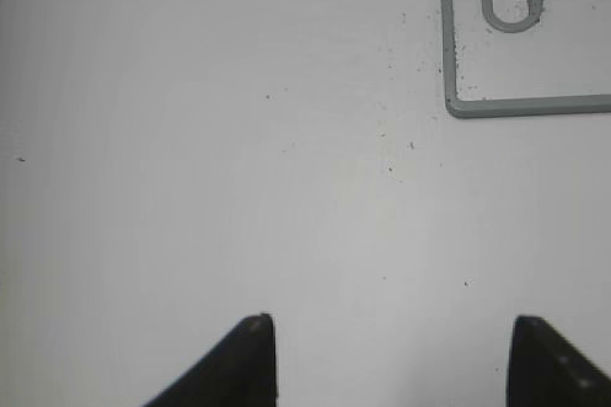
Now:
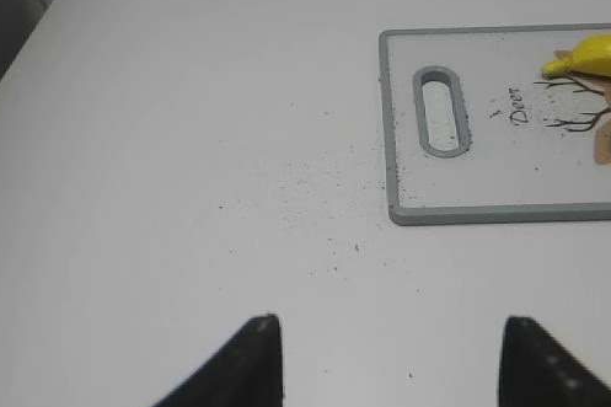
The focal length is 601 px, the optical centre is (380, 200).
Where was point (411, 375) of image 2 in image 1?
[465, 287]
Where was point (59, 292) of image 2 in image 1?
[122, 194]
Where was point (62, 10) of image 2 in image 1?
out of view
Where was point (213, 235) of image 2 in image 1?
[262, 131]
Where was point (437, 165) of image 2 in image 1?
[501, 43]
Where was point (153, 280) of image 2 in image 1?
[209, 183]
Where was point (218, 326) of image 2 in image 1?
[277, 233]
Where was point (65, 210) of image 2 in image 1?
[111, 102]
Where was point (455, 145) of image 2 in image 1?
[524, 13]
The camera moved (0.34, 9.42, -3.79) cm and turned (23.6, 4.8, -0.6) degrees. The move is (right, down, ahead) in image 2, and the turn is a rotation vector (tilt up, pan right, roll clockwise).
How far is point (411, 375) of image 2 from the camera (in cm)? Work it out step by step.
In image 1: (465, 287)
Lens distortion: small
With the camera's turn undone = (465, 287) rotated by (-23.6, -4.8, 0.6) degrees = (421, 572)
Disparity in y = 572 − 375 = 197 px
Pixels from centre = 572 − 200 = 372 px
Depth = (focal length × move down − pixels from centre × move ahead) / disparity = (601 × 9.42 − 372 × (-3.79)) / 197 = (5661.42 − (-1409.88)) / 197 = 7071.3 / 197 = 35.9 cm
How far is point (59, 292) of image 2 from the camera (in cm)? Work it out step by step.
In image 1: (122, 194)
Lens distortion: small
With the camera's turn undone = (122, 194) rotated by (-23.6, -4.8, 0.6) degrees = (32, 458)
Disparity in y = 458 − 292 = 166 px
Pixels from centre = 458 − 200 = 258 px
Depth = (focal length × move down − pixels from centre × move ahead) / disparity = (601 × 9.42 − 258 × (-3.79)) / 166 = (5661.42 − (-977.82)) / 166 = 6639.24 / 166 = 40.0 cm
